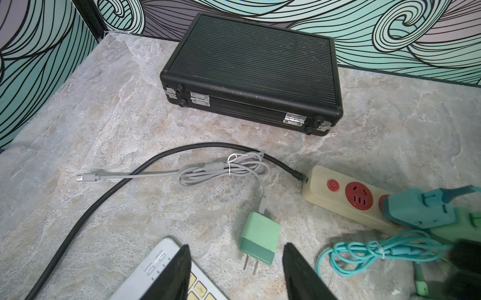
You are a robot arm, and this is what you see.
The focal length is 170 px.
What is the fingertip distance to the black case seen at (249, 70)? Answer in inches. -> 10.6 inches
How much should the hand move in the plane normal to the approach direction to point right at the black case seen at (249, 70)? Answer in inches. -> right 0.9 inches; up 3.0 inches
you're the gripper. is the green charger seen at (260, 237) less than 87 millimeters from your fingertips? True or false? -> false
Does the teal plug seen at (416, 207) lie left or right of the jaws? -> right
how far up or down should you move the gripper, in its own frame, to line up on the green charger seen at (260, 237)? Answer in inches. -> down 3.5 inches
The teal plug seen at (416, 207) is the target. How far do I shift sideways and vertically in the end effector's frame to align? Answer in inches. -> right 7.7 inches; down 1.7 inches
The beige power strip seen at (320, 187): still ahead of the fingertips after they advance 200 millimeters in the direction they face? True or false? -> false
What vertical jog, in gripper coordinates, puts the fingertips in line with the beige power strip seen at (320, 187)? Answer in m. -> down 0.059 meters
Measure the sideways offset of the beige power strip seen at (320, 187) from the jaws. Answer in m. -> right 0.117 meters
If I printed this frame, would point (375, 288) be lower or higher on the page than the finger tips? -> lower
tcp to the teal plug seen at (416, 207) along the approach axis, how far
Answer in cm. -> 7.5 centimeters
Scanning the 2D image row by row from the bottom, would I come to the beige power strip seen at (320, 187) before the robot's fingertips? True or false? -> false
